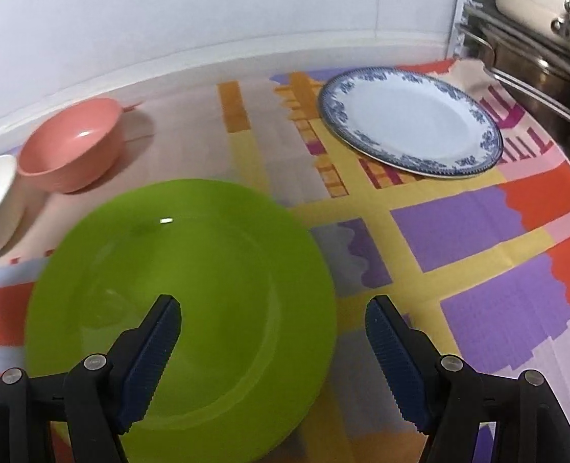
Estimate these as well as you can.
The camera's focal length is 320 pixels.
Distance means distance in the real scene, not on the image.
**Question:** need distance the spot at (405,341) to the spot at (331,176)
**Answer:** 8.0in.

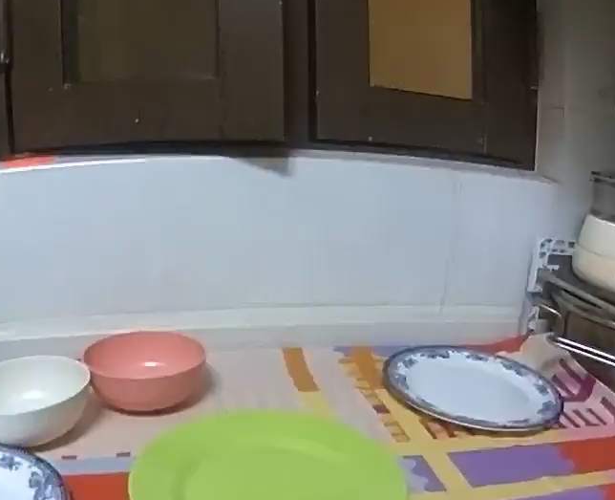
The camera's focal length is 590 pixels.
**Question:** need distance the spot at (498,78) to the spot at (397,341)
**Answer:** 16.5in.

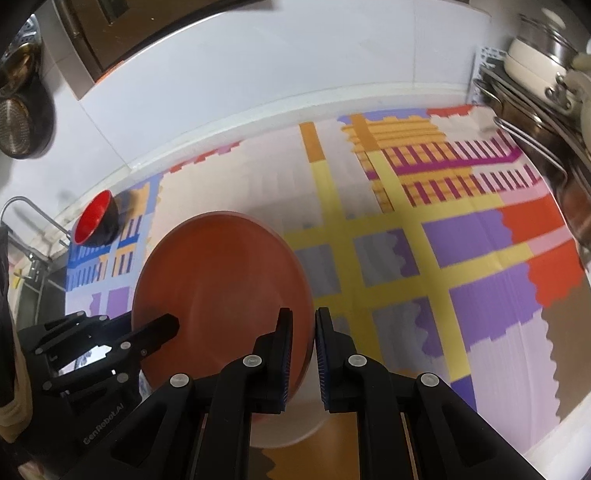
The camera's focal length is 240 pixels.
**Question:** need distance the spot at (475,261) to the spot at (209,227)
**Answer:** 10.8in.

